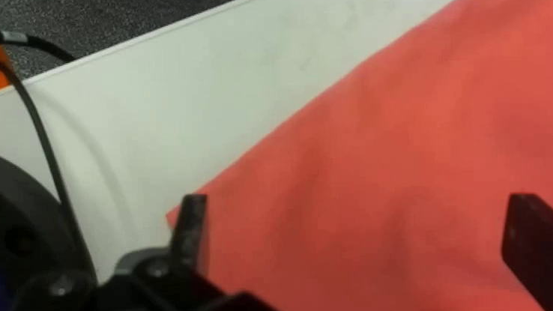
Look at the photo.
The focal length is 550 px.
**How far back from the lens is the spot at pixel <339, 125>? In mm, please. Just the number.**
232

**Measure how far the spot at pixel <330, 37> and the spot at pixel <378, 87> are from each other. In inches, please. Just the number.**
1

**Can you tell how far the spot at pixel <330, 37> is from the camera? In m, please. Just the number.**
0.24

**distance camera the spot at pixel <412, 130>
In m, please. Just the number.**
0.23

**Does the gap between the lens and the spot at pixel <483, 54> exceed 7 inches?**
yep

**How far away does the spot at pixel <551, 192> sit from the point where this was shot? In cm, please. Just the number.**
22

